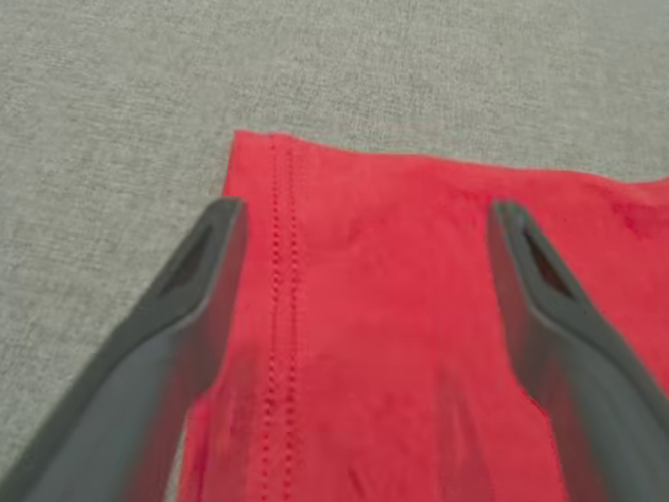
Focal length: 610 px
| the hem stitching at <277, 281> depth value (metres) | 0.16 |
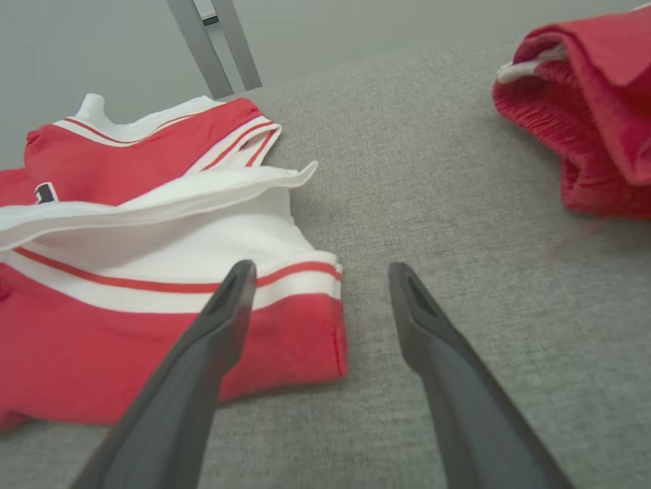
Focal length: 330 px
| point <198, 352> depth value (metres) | 0.07 |
